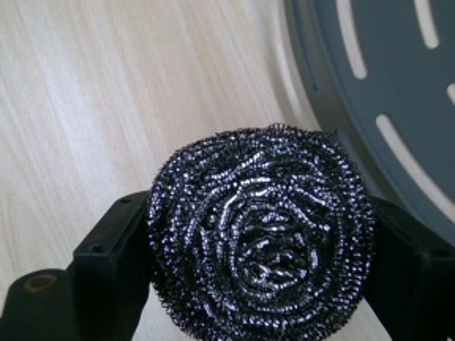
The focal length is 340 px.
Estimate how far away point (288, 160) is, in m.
0.067
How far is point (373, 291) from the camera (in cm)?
8.1
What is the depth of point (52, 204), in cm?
18.4
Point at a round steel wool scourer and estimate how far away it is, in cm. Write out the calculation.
Pixel: (261, 212)
Endpoints: (153, 251), (373, 229)
Size in pixels = sqrt((373 - 153)**2 + (251 - 229)**2) = 221 px
True size ~ 4.5 cm
Distance from the camera = focal length * true size / size in pixels = 340 * 4.5 / 221 = 6.9 cm
